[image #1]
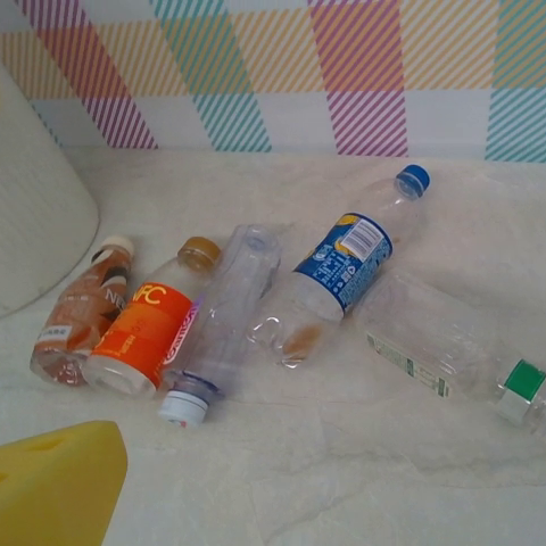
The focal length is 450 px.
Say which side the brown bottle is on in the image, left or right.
left
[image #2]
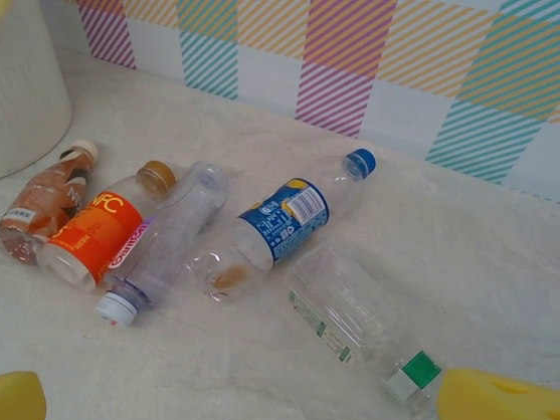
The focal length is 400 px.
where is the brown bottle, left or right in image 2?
left
